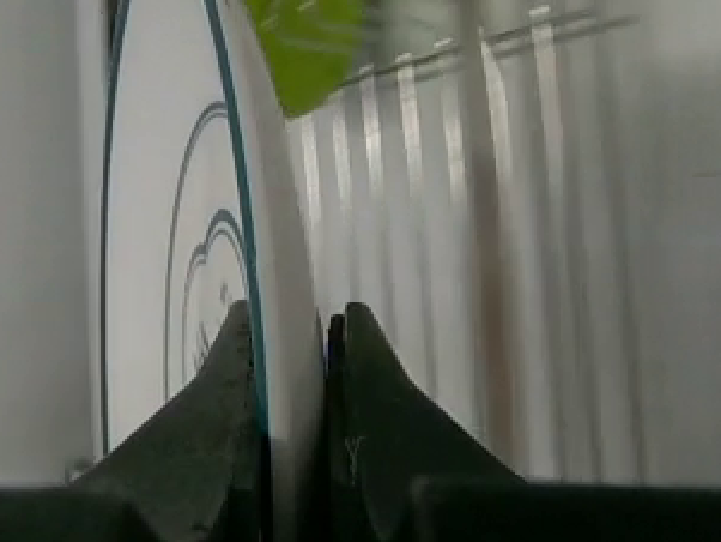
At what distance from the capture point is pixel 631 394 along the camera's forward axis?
0.38 m

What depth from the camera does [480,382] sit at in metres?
0.45

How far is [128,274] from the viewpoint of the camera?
24.2 centimetres

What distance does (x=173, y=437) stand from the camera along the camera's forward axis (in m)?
0.09

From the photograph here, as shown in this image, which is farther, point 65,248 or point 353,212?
point 65,248

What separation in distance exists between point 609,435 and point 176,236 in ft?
0.80

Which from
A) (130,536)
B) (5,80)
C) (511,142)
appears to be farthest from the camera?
(5,80)

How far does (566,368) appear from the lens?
411 mm

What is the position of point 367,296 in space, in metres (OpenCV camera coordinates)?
(0.002, 0.013, 0.521)

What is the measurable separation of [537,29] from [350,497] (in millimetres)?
356

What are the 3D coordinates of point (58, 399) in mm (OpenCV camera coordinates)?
(-328, 138, 1011)

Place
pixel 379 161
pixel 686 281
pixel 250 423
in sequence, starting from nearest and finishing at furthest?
pixel 250 423
pixel 686 281
pixel 379 161

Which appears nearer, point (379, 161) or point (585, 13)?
point (585, 13)

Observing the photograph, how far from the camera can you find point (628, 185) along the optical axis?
0.37m

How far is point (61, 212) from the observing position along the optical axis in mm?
993

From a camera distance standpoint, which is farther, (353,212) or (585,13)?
(353,212)

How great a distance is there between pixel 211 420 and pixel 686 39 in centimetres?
30.1

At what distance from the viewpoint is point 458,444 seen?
91 mm

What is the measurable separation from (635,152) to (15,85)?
76.8 cm

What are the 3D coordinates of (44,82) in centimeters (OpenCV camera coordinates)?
(-34.1, -20.1, 97.2)

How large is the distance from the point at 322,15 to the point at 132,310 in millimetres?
237

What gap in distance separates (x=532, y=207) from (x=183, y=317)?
0.23 m

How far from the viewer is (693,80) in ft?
1.13
